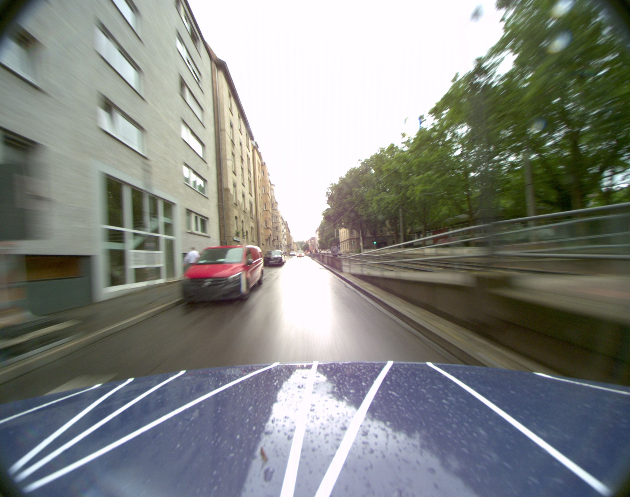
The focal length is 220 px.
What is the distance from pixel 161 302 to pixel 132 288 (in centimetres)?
252

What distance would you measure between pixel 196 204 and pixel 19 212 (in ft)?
38.0

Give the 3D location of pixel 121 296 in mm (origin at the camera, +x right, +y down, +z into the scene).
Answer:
(-6885, 1613, 7820)

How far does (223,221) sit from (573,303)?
21921mm

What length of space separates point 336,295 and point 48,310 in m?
8.18

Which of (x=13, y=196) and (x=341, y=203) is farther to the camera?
(x=341, y=203)

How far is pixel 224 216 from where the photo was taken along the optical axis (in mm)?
20747

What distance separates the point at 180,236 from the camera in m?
12.0

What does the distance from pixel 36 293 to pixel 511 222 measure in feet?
148

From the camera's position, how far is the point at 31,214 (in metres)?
3.36

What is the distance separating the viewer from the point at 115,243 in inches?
343

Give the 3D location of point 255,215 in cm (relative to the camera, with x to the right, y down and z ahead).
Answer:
(-914, -535, 3315)

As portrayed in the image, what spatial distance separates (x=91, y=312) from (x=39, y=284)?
1.32 m

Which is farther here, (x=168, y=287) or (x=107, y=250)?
(x=168, y=287)

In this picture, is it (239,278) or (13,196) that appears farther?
(239,278)

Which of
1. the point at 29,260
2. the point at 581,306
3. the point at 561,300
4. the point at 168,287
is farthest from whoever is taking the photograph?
the point at 168,287

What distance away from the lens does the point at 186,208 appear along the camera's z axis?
41.9ft

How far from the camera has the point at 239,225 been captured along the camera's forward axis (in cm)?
2390

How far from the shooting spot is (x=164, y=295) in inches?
337

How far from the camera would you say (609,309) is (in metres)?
2.66

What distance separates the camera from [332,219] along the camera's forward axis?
62325mm

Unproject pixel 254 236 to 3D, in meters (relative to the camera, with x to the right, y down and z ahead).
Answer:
(-8.95, -2.05, 31.91)

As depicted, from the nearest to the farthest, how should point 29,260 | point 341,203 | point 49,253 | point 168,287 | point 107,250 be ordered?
point 29,260 < point 49,253 < point 107,250 < point 168,287 < point 341,203
